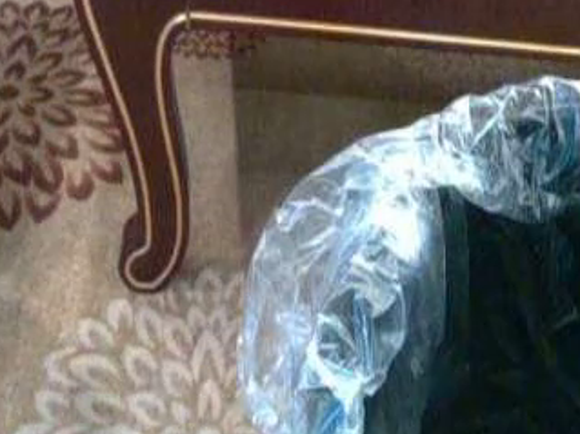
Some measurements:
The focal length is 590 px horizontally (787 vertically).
Can you tell how far the surface at (255, 51) is from the camera? I need it in millimetres.
1262 mm

quick check: the surface at (211, 182) or the surface at (284, 327) closer to cam?
the surface at (284, 327)

How far is the surface at (211, 182) to the surface at (219, 345)? I need it in millimetres.
272 mm

